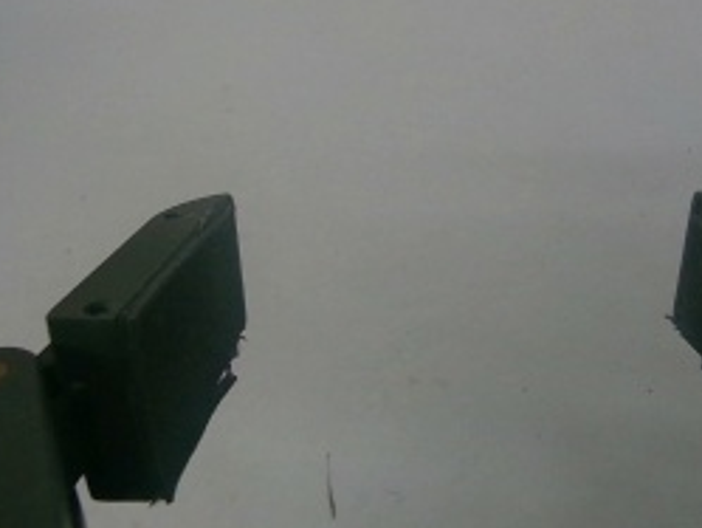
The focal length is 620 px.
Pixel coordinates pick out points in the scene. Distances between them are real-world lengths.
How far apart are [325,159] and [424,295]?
0.068 meters

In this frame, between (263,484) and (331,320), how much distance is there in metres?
0.047

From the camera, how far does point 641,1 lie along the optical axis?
21.1 cm

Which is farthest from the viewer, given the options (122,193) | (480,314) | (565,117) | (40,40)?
(40,40)

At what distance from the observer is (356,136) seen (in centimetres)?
21.9

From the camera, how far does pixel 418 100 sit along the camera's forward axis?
21.9 centimetres

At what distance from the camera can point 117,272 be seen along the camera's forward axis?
82 millimetres

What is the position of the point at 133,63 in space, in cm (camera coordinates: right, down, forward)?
(-9.7, -9.0, 28.3)

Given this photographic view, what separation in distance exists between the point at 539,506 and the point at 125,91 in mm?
235

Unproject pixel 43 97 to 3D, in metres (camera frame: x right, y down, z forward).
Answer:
(-0.138, -0.076, 0.289)

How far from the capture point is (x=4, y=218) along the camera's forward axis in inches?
9.93

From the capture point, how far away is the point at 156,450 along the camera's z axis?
78mm

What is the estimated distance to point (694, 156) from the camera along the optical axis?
0.171 metres

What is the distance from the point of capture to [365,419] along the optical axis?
0.162 metres

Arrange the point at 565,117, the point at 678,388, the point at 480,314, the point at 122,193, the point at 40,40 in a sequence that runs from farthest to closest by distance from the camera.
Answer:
the point at 40,40, the point at 122,193, the point at 565,117, the point at 480,314, the point at 678,388

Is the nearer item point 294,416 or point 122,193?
point 294,416

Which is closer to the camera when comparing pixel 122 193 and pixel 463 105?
pixel 463 105

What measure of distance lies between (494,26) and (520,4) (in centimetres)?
1.6

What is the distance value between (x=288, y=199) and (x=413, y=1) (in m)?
0.106

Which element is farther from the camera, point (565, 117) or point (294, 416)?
point (565, 117)

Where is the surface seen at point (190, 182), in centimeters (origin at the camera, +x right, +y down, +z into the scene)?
(-5.8, -3.0, 23.2)

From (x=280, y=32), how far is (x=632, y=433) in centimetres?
21.2

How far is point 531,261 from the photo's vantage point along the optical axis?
0.560 ft
